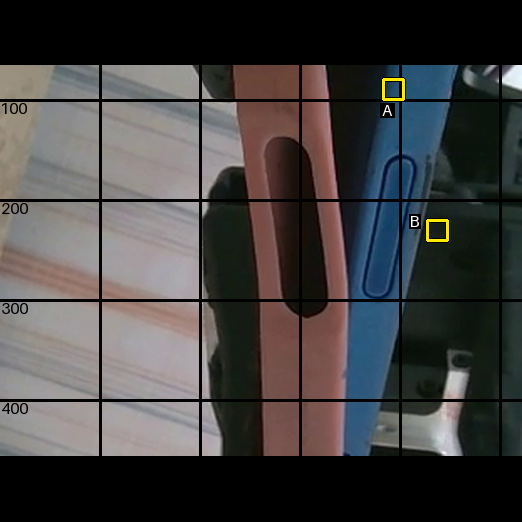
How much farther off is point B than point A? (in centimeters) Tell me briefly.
Relative to point A, point B is further back by 8.9cm.
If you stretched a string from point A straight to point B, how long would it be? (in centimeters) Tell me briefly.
Point A and point B sit about 9.5cm from each other.
